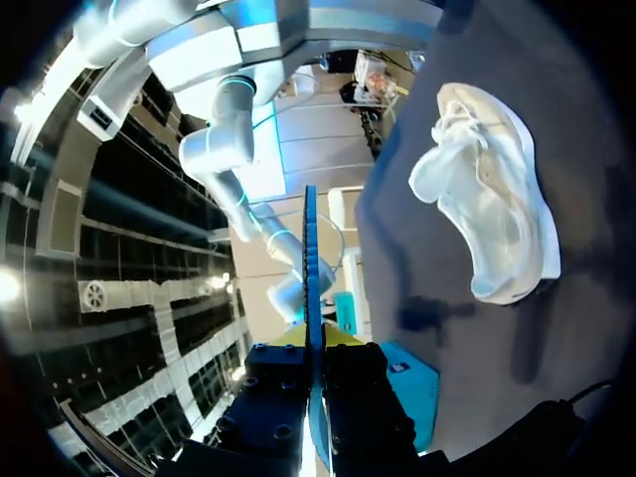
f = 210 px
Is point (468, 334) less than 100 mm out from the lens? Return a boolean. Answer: False
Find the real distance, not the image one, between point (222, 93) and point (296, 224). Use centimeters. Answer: About 178.7 cm.
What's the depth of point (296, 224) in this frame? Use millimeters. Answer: About 2202 mm.
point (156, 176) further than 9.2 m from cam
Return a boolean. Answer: False
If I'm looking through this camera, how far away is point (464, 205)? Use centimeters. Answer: About 19.8 cm.
